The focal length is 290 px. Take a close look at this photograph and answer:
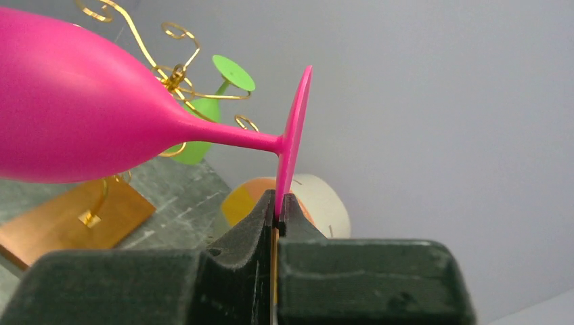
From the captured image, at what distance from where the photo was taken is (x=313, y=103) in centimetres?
68.7

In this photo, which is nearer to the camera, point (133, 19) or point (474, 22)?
point (474, 22)

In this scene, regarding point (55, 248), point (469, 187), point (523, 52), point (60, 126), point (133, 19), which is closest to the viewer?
point (60, 126)

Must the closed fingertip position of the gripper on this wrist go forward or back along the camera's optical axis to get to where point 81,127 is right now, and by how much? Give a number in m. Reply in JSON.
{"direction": "back", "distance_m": 0.034}

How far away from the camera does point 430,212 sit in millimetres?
653

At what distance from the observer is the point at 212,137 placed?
0.136m

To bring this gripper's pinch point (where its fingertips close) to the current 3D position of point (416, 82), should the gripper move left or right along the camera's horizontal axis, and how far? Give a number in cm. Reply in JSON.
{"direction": "right", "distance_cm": 26.1}

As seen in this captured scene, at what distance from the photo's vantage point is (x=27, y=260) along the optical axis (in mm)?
392

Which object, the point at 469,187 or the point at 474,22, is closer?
the point at 474,22

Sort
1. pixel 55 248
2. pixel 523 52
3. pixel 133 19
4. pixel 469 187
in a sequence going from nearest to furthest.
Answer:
pixel 55 248, pixel 523 52, pixel 469 187, pixel 133 19

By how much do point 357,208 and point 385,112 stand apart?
0.783ft

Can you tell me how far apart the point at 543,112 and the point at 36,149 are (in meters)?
0.711

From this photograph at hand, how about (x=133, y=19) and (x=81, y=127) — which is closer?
(x=81, y=127)

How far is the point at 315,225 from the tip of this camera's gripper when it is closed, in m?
0.375

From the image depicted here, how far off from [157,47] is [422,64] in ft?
2.217

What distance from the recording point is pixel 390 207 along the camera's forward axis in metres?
0.682

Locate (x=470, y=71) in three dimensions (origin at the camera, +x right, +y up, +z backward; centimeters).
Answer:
(34.5, 17.3, -56.2)

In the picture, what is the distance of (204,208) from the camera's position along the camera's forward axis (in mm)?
703

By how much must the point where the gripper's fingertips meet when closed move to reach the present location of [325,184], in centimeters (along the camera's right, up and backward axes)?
(8.0, -3.3, -50.1)

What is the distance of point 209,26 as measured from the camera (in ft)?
2.395

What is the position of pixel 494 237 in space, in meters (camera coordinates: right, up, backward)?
(0.431, -0.164, -0.620)

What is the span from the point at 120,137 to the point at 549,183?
2.364 feet

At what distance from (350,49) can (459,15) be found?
0.687 ft

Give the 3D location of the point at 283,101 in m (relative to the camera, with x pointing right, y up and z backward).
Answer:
(-0.020, 0.144, -0.709)

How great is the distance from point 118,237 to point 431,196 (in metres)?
0.623

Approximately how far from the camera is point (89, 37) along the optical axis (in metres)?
0.125

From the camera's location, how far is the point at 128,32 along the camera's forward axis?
2.684 feet
